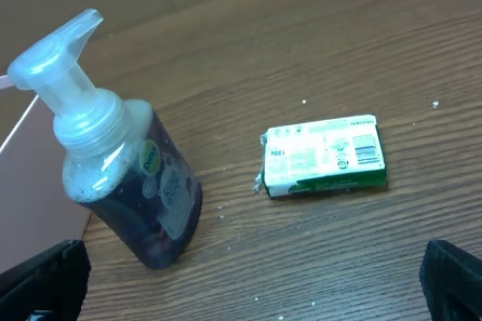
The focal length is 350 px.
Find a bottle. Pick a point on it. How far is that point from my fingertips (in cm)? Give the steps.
Where the fingertips would meet: at (249, 261), depth ≈ 9.5 cm
Bottle: at (129, 177), depth ≈ 20.7 cm
Forward = object depth - fingertip depth = 20.7 - 9.5 = 11.2 cm
Right of the fingertips ≈ -7.1 cm
Down from the fingertips ≈ -0.8 cm
Straight-line distance = sqrt(forward^2 + right^2 + down^2) = sqrt(11.2^2 + (-7.1)^2 + (-0.8)^2) = 13.3 cm
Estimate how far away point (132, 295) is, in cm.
25.1
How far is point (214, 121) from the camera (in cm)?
36.0
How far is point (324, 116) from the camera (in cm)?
32.1
